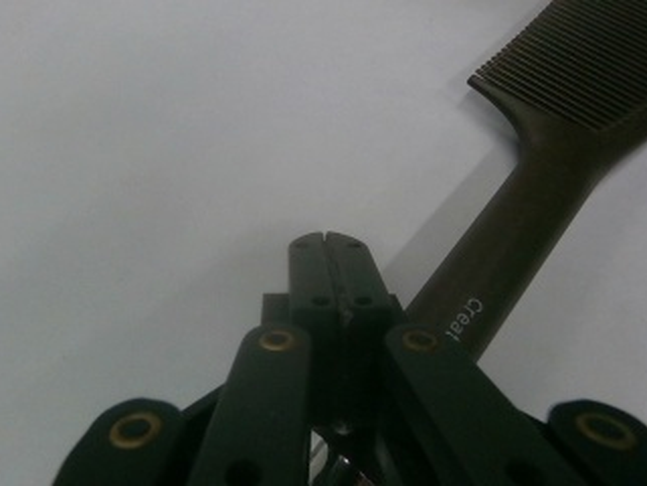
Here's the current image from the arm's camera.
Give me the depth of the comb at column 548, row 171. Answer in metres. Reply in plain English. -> The comb at column 548, row 171 sits 0.106 metres from the camera.
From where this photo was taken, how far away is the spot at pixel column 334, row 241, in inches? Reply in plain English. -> The estimated depth of the spot at pixel column 334, row 241 from the camera is 3.8 inches.
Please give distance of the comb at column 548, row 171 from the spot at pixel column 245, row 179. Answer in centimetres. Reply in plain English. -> Taking depth into account, the comb at column 548, row 171 and the spot at pixel column 245, row 179 are 7.6 centimetres apart.
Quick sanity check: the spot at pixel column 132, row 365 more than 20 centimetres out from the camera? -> No.
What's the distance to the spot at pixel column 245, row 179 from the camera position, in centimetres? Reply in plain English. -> The range from the camera to the spot at pixel column 245, row 179 is 12.3 centimetres.
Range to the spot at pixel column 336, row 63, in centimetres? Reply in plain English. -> The spot at pixel column 336, row 63 sits 14.0 centimetres from the camera.
